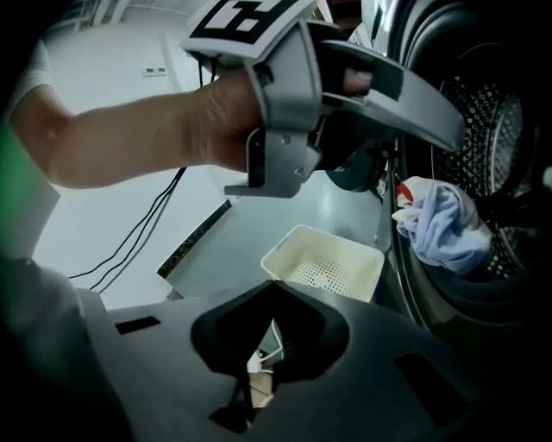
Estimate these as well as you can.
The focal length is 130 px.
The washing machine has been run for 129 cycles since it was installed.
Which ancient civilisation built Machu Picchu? Machu Picchu was built by the Inca in the 15th century.
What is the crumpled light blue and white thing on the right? A bundle of clothing or cloth
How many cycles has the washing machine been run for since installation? 129 cycles
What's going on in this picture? A person's arm reaches in with a gripper device beside an open front-loading washer, with some laundry at the drum's opening and a cream basket nearby.
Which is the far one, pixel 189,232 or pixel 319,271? pixel 189,232
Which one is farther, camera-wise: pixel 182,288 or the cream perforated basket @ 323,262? pixel 182,288
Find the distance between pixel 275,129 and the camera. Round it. 8 cm
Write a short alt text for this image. A gripper held in front of an open washing machine with clothes at the drum's opening.
